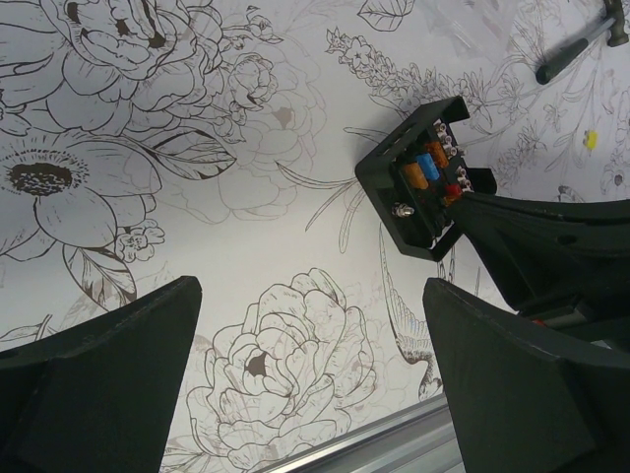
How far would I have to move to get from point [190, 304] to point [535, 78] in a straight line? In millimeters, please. 389
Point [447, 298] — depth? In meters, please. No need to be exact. 0.12
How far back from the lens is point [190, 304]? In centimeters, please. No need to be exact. 14
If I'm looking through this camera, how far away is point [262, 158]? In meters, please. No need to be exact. 0.23
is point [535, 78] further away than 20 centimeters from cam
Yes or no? yes
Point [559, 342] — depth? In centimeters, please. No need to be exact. 8
